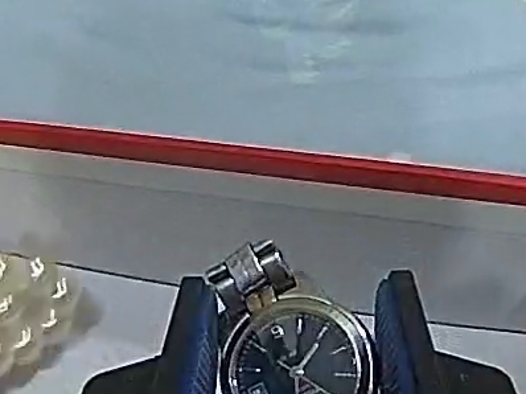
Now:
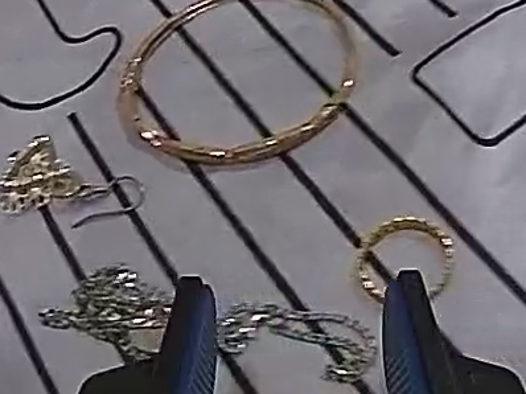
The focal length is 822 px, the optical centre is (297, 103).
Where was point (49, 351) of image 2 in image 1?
out of view
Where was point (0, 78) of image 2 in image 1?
out of view
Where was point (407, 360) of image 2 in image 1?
on the gripper
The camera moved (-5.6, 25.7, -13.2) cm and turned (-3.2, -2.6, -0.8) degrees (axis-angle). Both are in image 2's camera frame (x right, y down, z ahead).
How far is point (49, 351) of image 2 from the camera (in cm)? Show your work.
In image 1: out of view, so can't triangulate
Estimated depth ≈ 17.3 cm
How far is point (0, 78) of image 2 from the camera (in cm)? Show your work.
In image 1: out of view, so can't triangulate
Estimated depth ≈ 22.7 cm
